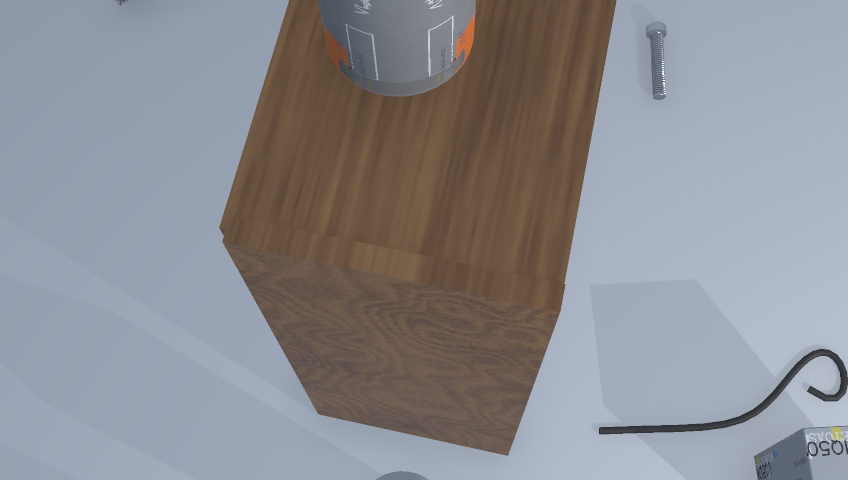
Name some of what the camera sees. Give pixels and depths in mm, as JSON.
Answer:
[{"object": "bolt", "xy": [657, 58], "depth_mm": 975}]

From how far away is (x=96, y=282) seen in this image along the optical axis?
3.029ft

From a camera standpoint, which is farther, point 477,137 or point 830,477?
point 830,477

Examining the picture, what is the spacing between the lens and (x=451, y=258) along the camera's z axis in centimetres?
49.1

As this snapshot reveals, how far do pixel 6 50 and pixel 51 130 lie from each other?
0.10 metres

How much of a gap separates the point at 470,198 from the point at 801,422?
49.8cm

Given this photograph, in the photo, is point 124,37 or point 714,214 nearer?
point 714,214

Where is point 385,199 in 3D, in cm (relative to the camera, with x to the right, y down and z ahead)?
(-1.8, -1.9, 50.2)

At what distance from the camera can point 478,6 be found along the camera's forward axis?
53.8cm

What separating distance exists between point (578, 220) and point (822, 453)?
29.4cm

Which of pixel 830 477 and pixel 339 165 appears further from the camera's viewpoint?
pixel 830 477

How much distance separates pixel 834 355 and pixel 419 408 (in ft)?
1.20

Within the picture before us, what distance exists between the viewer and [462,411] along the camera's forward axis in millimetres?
739

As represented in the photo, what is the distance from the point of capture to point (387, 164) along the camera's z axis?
50.8cm

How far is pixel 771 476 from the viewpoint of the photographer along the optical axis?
32.26 inches

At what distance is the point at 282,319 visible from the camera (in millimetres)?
608

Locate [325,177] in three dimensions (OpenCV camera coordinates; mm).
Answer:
(-47, -30, 506)

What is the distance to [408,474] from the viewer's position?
716 mm
